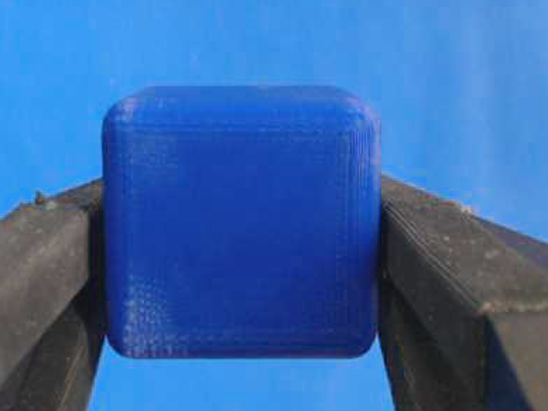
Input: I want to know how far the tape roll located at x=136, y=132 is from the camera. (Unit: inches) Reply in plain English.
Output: I can't tell, because I don't see any tape roll.
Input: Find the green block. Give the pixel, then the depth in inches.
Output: This photo doesn't show any green block.
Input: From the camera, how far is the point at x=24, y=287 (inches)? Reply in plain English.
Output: Around 4.5 inches.
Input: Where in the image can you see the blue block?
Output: x=240, y=222
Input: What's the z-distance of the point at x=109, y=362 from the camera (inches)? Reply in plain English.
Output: Depth: 13.7 inches.
